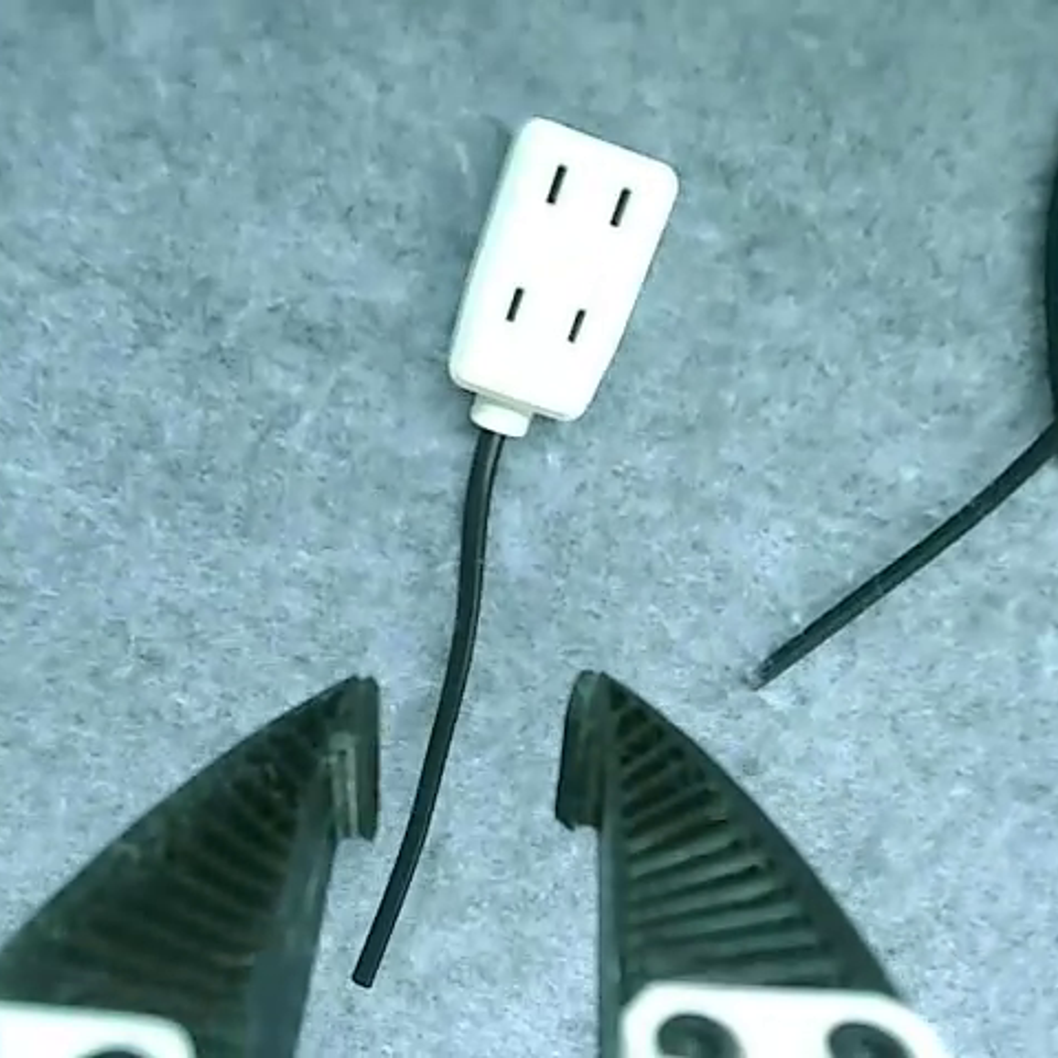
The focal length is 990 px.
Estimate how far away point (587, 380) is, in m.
0.187
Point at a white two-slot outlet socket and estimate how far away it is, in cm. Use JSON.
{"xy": [580, 214], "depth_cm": 17.6}
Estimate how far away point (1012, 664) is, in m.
0.225
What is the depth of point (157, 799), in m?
0.235
